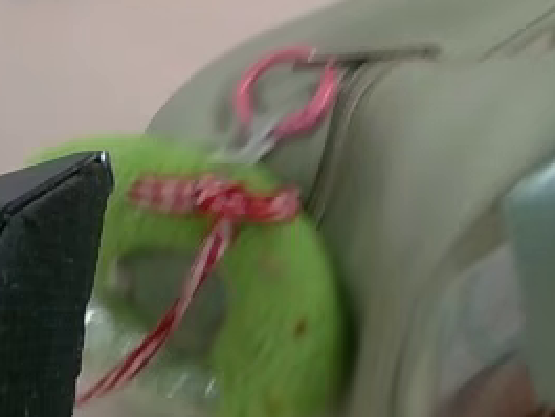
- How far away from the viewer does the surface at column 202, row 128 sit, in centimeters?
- 17.3 centimeters or so.
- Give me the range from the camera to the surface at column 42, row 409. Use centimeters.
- It's about 8.1 centimeters away.
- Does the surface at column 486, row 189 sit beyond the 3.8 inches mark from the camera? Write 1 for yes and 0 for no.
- 1
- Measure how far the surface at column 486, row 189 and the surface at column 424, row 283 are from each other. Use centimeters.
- Approximately 2.2 centimeters.
